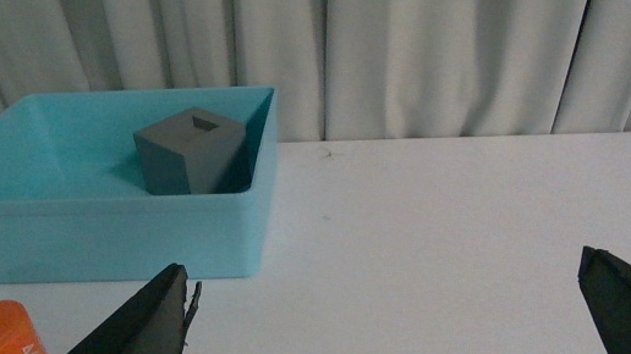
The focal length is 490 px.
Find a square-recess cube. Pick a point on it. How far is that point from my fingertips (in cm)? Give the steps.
Where the fingertips would meet: at (362, 267), depth ~ 10.0 cm
Square-recess cube: at (192, 151), depth ~ 50.5 cm
Forward = object depth - fingertip depth = 50.5 - 10.0 = 40.5 cm
Right of the fingertips ~ -14.5 cm
Down from the fingertips ~ -2.9 cm
Total distance = sqrt(forward**2 + right**2 + down**2) = sqrt(40.5**2 + (-14.5)**2 + (-2.9)**2) = 43.1 cm
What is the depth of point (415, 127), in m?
0.699
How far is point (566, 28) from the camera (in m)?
0.592
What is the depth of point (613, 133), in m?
0.692
